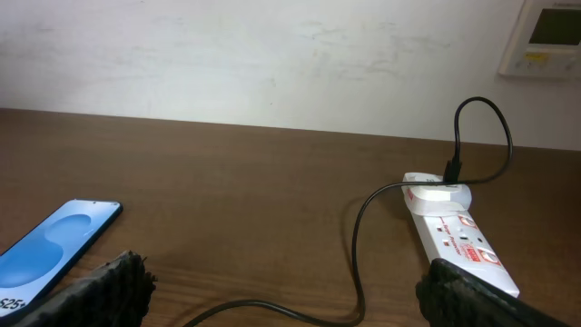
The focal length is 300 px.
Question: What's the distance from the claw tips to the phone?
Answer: About 32.1 centimeters

